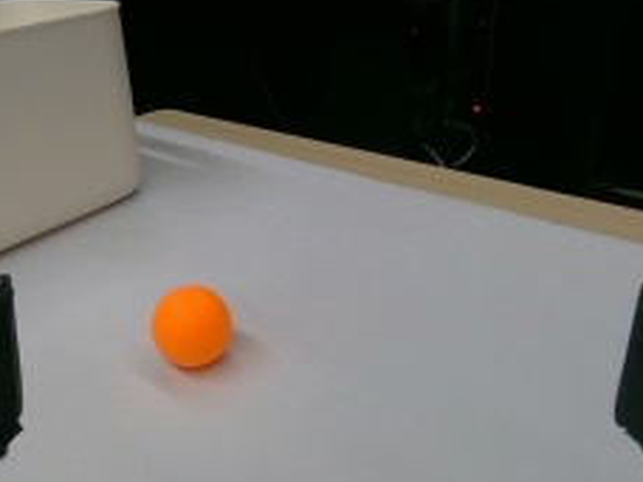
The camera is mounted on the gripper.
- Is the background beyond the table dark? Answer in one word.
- Yes
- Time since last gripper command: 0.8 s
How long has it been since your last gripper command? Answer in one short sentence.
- It has been 0.8 s since my last gripper command.
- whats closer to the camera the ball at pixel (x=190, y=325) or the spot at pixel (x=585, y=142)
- the ball at pixel (x=190, y=325)
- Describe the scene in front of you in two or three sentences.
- A bright orange ball rests on a pale grey tabletop with a light wood-coloured edge. A cream-coloured, box-like object stands at the left, and the background is very dark with a small red light. Two dark gripper fingers are partly visible at the left and right edges of the view.
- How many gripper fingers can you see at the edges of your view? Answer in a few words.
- Two gripper fingers.
